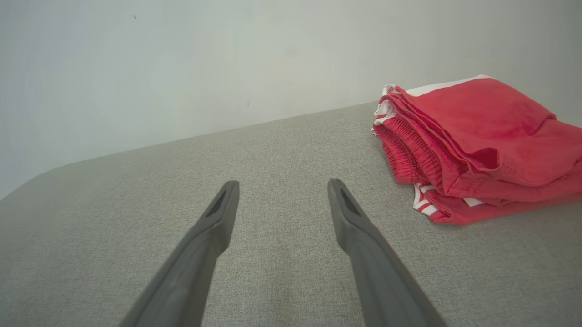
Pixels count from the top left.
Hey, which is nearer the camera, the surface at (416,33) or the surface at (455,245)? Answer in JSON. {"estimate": "surface at (455,245)"}
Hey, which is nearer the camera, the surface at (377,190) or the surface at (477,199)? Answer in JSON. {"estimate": "surface at (477,199)"}
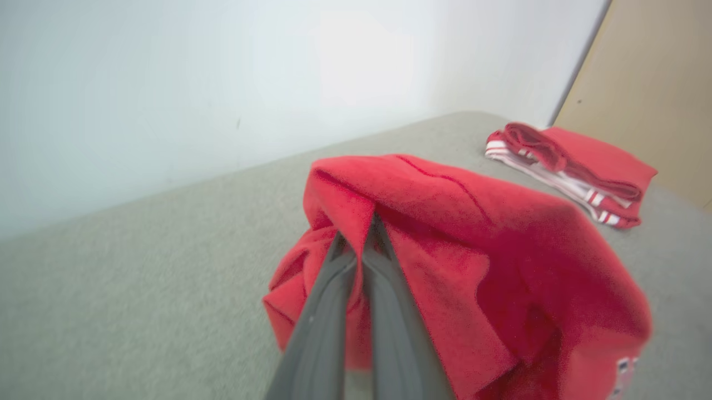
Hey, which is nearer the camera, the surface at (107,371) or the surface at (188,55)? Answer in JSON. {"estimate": "surface at (107,371)"}
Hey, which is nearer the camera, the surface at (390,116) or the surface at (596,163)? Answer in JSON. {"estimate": "surface at (596,163)"}
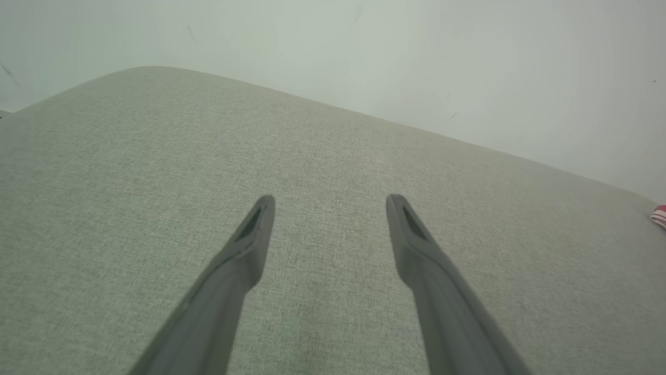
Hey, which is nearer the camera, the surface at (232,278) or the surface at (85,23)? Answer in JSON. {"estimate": "surface at (232,278)"}
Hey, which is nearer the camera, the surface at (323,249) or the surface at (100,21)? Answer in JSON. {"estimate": "surface at (323,249)"}
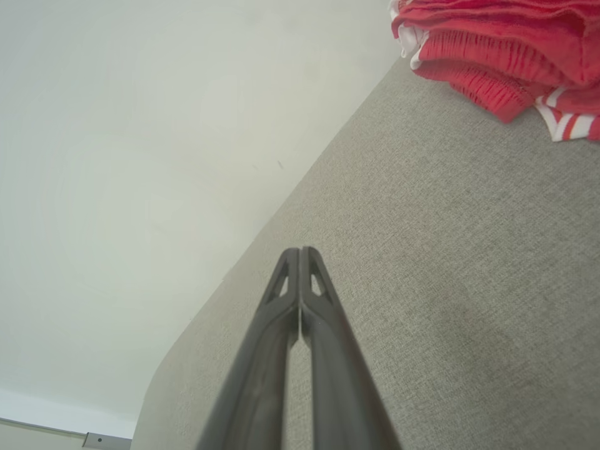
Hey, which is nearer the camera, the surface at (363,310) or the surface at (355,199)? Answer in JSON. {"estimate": "surface at (363,310)"}
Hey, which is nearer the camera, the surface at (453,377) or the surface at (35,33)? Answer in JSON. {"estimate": "surface at (453,377)"}
